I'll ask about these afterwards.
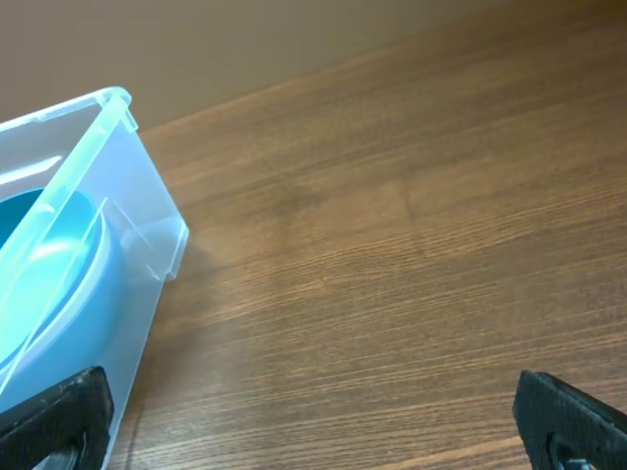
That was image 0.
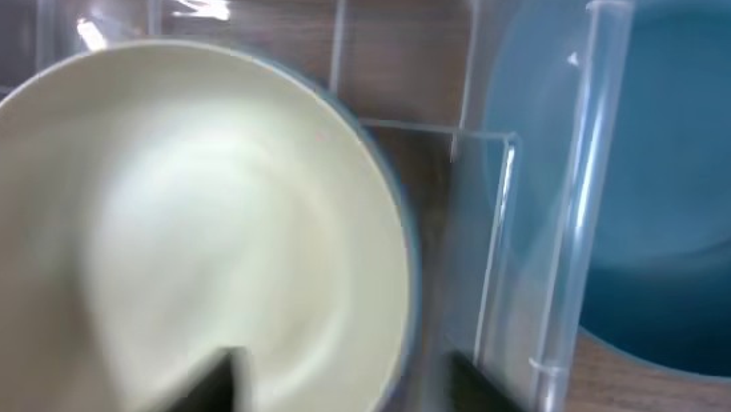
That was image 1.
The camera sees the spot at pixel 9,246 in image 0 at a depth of 20.7 cm.
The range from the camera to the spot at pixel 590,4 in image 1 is 21.8 cm.
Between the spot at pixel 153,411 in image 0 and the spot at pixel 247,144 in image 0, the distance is 30.6 cm.
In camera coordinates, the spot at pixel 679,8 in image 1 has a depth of 21.3 cm.
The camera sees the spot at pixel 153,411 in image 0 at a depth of 27.5 cm.
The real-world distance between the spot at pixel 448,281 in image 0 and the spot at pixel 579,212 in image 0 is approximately 10.2 cm.
